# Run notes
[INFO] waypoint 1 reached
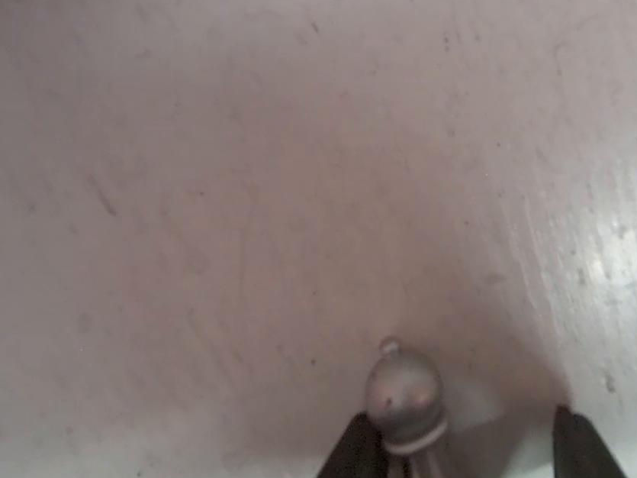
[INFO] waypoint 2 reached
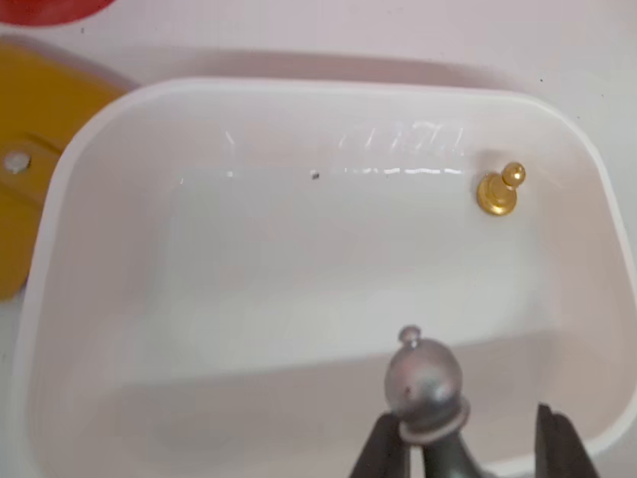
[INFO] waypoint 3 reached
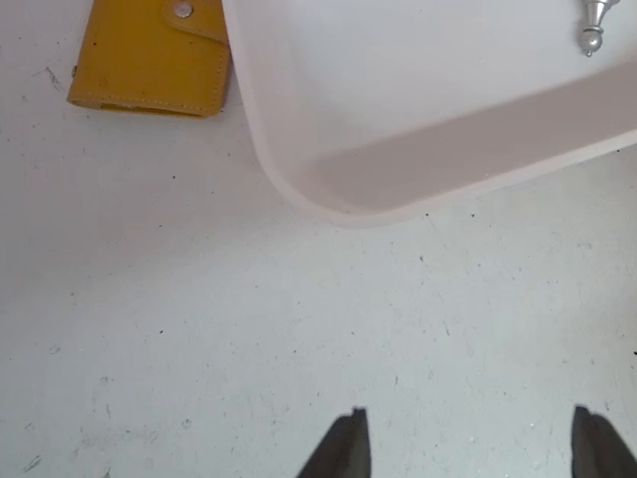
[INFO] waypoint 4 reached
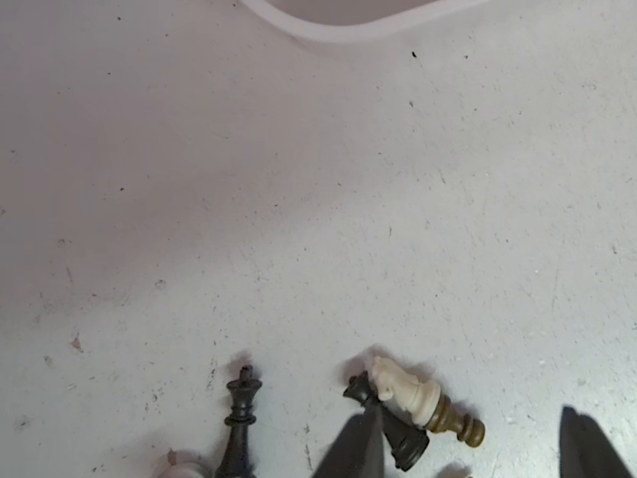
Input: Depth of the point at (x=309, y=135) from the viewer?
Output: 250 mm
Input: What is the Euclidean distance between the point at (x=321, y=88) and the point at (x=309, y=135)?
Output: 22 mm
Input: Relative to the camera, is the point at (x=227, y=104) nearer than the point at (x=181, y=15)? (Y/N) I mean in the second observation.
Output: Y
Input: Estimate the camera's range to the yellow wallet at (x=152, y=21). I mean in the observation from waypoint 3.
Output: 305 mm
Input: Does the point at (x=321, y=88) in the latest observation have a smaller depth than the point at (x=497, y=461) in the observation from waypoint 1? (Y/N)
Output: N
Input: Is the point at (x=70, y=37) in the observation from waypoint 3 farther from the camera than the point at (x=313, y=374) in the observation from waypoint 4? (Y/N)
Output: Y
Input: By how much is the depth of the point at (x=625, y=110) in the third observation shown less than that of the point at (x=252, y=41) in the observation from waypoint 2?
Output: 66 mm
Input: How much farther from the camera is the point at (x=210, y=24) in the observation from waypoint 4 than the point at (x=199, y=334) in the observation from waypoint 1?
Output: 155 mm
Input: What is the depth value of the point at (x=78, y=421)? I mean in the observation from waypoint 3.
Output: 305 mm
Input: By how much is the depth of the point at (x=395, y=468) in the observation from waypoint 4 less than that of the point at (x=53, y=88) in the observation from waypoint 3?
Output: 85 mm
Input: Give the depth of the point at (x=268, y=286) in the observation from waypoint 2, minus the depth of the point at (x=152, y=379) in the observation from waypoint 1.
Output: 172 mm
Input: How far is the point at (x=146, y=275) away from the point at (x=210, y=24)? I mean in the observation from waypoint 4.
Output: 112 mm
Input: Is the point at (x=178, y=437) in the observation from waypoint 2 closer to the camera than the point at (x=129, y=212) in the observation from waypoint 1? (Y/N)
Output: N
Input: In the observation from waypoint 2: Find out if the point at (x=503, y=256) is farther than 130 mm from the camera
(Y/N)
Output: Y
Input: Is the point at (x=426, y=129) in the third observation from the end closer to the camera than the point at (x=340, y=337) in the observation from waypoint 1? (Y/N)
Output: N
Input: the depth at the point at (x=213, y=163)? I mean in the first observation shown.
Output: 88 mm
